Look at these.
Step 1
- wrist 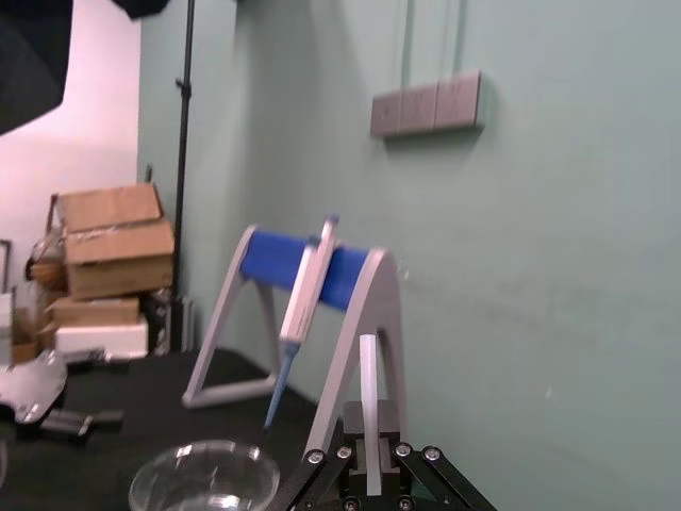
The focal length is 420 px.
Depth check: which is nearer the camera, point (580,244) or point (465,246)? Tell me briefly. Should be point (580,244).
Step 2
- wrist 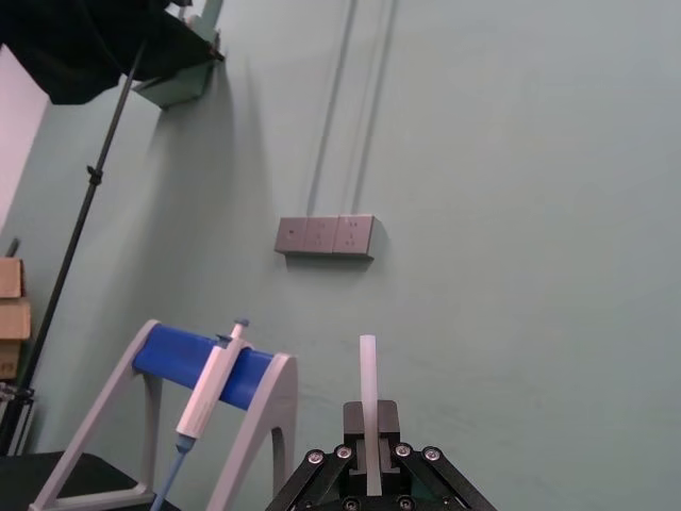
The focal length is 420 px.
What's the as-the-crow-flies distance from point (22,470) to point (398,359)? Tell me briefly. Best guess: 0.65 m.
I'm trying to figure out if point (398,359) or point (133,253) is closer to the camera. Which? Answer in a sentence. Point (398,359) sits closer.
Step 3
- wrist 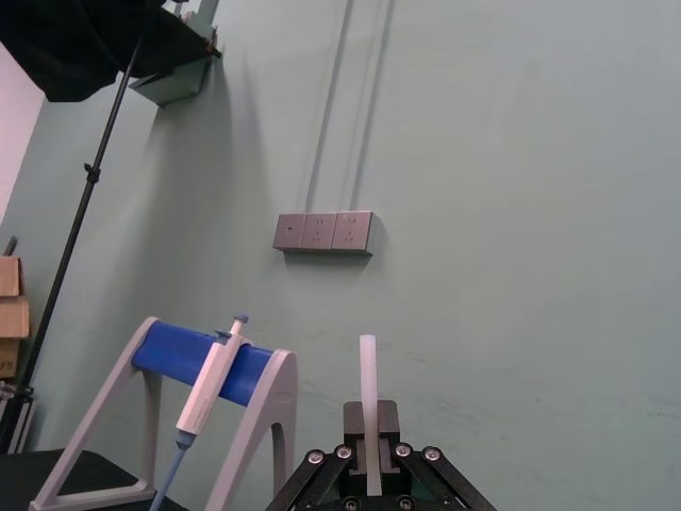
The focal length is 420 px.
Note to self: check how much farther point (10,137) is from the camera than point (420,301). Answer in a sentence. Depth difference is 1.49 m.
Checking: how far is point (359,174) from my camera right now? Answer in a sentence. I'd say 0.98 m.
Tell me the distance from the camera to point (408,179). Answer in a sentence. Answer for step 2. It's roughly 0.91 m from the lens.
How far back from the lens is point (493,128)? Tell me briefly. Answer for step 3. Roughly 0.83 m from the viewpoint.
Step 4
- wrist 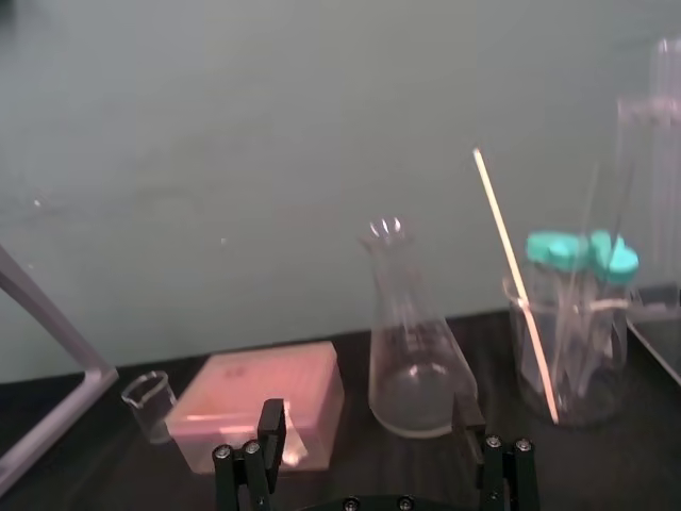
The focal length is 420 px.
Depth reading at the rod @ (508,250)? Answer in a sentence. The depth is 0.30 m.
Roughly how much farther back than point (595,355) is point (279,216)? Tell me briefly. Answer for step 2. by 0.45 m
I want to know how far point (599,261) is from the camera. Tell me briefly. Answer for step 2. Close to 0.67 m.
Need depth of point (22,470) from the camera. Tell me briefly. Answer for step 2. 0.66 m, roughly.
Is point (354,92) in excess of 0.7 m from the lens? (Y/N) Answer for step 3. Y
